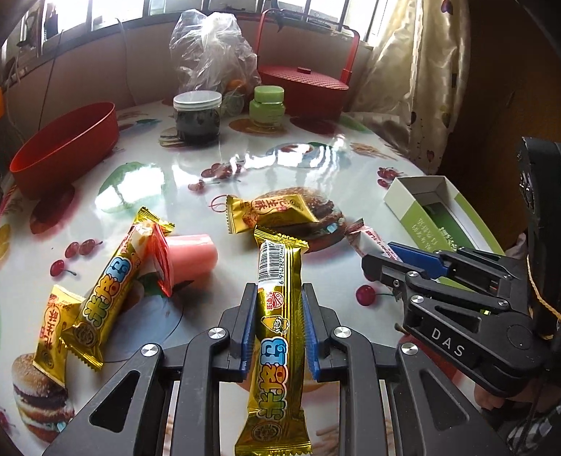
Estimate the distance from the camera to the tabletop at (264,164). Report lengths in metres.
~0.264 m
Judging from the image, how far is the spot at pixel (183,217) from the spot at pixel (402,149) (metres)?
~0.678 m
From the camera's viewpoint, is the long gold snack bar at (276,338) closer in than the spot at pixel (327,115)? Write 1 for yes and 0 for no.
1
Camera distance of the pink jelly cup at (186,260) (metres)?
~0.129 m
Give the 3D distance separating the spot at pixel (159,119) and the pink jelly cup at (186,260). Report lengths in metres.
~0.328 m
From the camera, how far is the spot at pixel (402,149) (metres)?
~0.605 m
